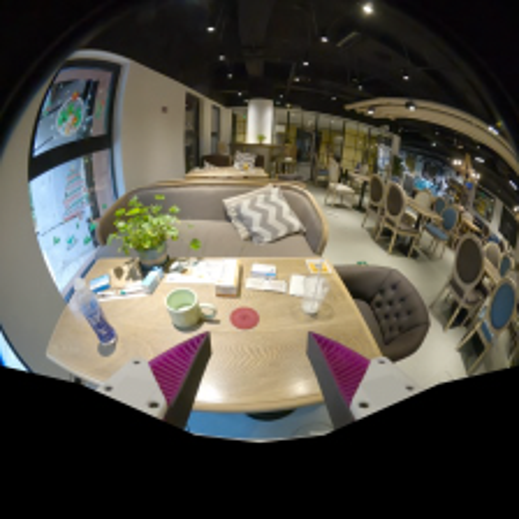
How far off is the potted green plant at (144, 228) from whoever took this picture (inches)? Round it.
26 in
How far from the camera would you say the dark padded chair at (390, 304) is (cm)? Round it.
89 cm
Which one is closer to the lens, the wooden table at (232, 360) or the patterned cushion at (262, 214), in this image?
The wooden table
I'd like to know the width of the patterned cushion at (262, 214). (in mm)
344 mm
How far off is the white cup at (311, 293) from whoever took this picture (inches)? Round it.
23 in
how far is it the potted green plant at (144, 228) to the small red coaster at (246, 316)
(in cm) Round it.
49 cm
